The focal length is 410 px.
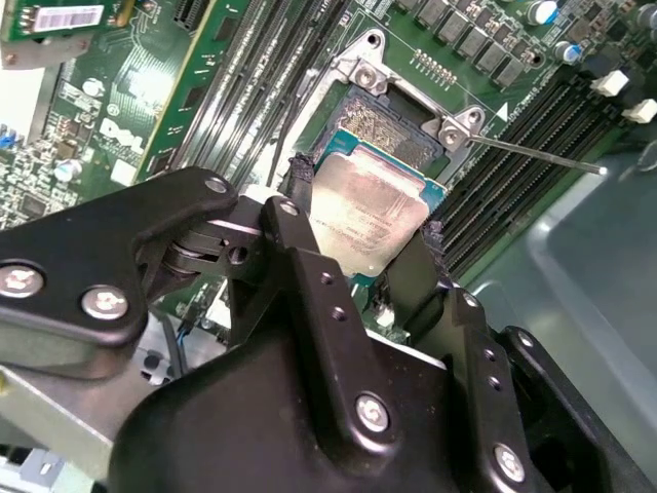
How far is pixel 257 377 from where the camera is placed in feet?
0.215

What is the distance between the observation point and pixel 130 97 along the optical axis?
181mm

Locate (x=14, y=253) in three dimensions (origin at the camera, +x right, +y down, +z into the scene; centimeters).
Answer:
(-4.7, 0.1, 6.0)

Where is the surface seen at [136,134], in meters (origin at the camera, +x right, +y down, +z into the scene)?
(-0.089, -0.052, 0.190)

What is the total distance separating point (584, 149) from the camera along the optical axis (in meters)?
0.184

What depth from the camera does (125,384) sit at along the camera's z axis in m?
0.063

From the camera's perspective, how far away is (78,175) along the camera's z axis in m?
0.201

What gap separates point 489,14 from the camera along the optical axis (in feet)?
0.524

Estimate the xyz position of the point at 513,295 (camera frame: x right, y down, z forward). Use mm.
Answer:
(92, 25, 200)

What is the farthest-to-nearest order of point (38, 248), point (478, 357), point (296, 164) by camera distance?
point (296, 164)
point (478, 357)
point (38, 248)

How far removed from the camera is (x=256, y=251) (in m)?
0.106

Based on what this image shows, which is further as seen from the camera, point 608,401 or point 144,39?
point 144,39

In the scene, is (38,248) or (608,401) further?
(608,401)

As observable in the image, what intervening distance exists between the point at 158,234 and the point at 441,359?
0.072 metres

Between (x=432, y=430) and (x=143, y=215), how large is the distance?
0.070 meters

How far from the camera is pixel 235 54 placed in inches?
6.59

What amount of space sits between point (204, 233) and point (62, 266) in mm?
39

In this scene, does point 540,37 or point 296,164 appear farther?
point 540,37

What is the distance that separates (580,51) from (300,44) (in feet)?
0.378

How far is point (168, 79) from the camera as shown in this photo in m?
0.177

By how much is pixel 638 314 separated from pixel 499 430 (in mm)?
108

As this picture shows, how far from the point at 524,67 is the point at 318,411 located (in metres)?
0.163

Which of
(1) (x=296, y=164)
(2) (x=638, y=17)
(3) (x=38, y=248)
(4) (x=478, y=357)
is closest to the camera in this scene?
(3) (x=38, y=248)
